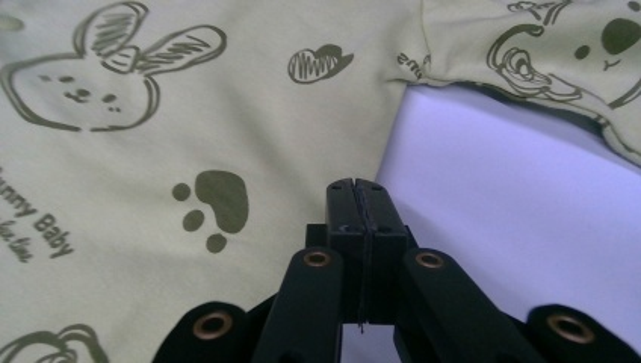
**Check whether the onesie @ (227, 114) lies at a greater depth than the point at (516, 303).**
yes

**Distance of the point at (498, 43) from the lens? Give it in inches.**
5.6

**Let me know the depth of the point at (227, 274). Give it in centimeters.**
10.7

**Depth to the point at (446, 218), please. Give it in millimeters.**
118

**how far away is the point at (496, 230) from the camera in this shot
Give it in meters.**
0.116

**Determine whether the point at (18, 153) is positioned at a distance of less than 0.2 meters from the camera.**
yes

